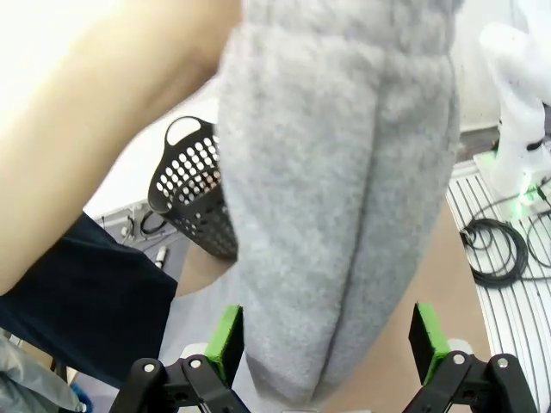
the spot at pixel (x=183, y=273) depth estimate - 671 millimeters.
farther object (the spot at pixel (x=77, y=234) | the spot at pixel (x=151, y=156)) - The spot at pixel (x=151, y=156).
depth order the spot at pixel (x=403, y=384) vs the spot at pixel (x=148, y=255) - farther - The spot at pixel (x=148, y=255).
